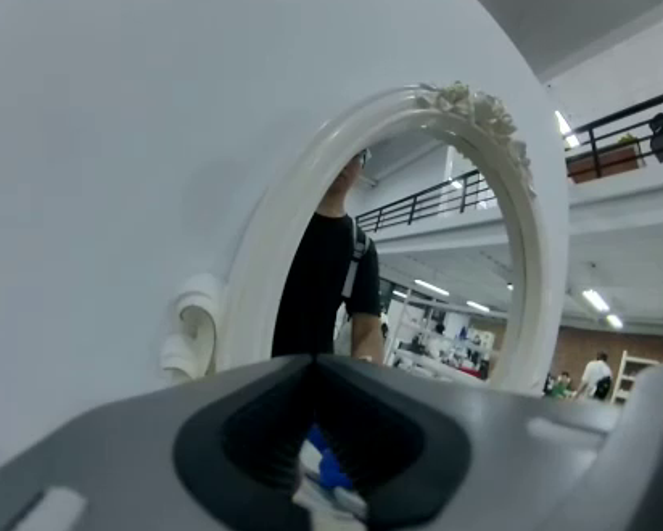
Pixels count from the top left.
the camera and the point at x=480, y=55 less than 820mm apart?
yes
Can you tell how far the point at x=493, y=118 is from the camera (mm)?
approx. 315mm
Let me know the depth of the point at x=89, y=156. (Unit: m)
approx. 0.165m
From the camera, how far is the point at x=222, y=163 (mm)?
approx. 213mm
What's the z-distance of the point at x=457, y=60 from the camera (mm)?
approx. 351mm
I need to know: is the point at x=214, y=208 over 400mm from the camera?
no
